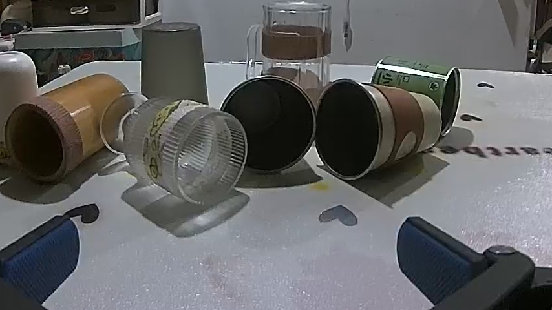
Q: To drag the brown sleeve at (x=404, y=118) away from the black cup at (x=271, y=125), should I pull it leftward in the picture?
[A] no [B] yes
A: [A]
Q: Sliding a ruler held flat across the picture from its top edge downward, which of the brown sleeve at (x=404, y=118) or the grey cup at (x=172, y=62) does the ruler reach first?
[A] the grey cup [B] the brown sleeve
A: [A]
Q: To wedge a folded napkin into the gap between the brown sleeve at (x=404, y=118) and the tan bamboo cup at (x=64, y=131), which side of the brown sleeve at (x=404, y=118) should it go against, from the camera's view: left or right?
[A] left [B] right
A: [A]
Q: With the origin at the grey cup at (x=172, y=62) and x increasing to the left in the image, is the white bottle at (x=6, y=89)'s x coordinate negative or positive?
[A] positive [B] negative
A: [A]
